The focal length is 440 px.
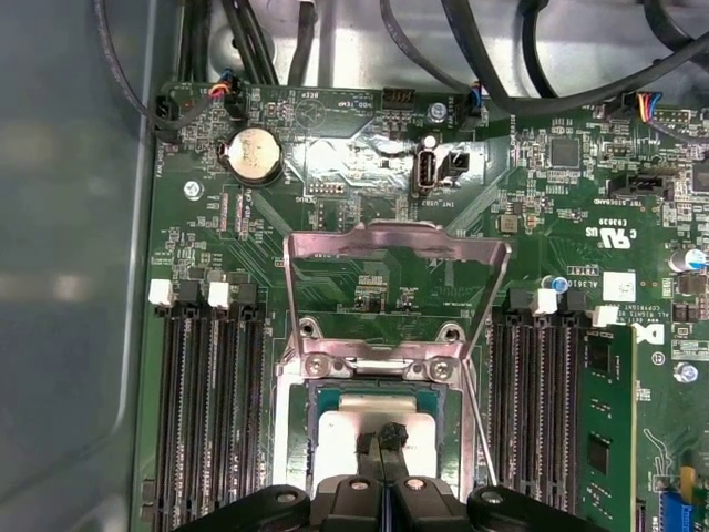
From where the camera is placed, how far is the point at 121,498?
161 mm

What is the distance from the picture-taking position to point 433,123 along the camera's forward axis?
0.580 ft

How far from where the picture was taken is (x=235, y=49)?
0.628 ft

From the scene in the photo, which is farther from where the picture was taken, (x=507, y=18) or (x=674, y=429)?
(x=507, y=18)

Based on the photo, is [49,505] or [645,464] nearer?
[49,505]

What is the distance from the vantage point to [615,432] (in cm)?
14.5

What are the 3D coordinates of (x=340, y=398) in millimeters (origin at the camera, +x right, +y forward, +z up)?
(-5, 163, -47)

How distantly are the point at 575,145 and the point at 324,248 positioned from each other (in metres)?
0.122

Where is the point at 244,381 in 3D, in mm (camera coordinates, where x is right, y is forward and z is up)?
(-41, 166, -42)

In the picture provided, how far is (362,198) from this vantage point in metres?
0.174

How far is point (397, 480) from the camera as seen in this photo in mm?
113

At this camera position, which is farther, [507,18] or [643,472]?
[507,18]

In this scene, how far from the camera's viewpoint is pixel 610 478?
146mm

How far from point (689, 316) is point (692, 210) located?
1.70 inches

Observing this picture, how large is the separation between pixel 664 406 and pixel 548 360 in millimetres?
52

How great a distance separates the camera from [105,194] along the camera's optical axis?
145 millimetres

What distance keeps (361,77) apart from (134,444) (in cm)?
17.6
